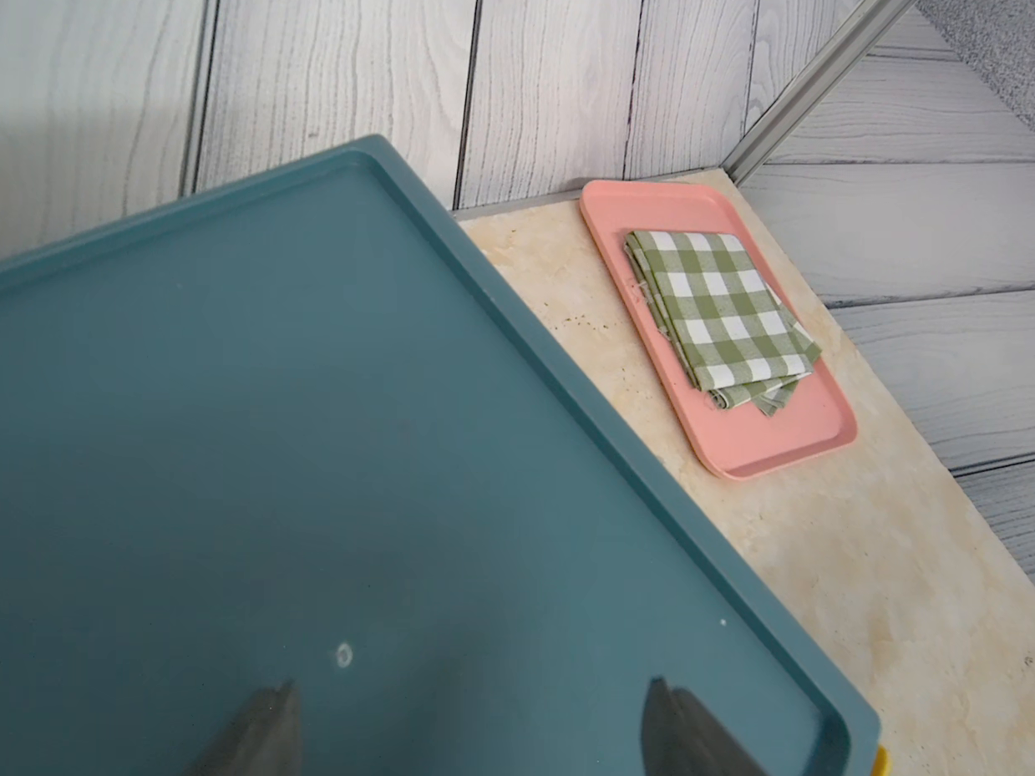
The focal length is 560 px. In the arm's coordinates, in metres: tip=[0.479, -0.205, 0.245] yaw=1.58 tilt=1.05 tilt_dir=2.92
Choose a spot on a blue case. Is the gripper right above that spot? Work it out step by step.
Blue case: at (49, 502)
Where the gripper would land: (438, 709)
Gap right in the image ≈ -0.073 m
Gap up in the image ≈ 0.030 m
Image right, in the arm's axes = (cos(yaw), sin(yaw)) = (cos(1.58), sin(1.58)) = (-0.009, 1.000)
Image up, in the arm's axes = (-sin(yaw), cos(yaw)) = (-1.000, -0.009)
Move = gap right * image right + gap up * image up = -0.073 * (-0.009, 1.000) + 0.030 * (-1.000, -0.009) = (-0.029, -0.073) m
Target = tip + move = (0.479, -0.205) + (-0.029, -0.073) = (0.450, -0.278) m
Length of the move = sqrt((-0.029)^2 + (-0.073)^2) = 0.079 m
Lined up (within 0.02 m)? 0.079 >= 0.02, so no
